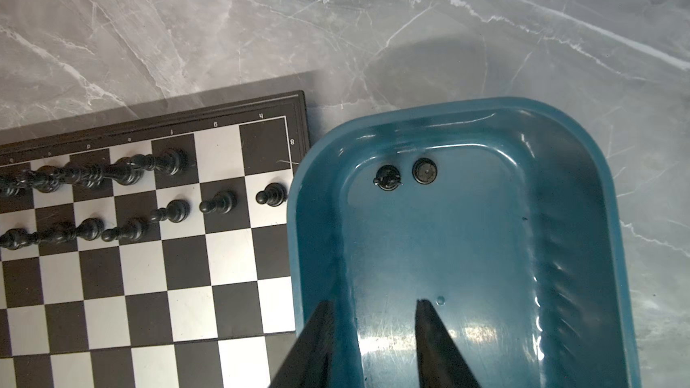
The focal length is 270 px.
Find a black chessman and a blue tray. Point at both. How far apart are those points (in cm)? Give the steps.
Black chessman: pixel (222, 202), depth ≈ 18.9 cm
Blue tray: pixel (502, 241), depth ≈ 19.5 cm
Gap in the image plane ≈ 19.9 cm
Depth gap = 19.5 - 18.9 = 0.6 cm
Distance = √(gap in the image plane² + depth gap²) = √(19.9² + 0.6²) = 19.9 cm
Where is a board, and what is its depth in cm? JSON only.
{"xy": [154, 322], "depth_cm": 20.3}
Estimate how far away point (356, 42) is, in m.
0.211
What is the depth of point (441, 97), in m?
0.204
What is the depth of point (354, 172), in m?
0.203
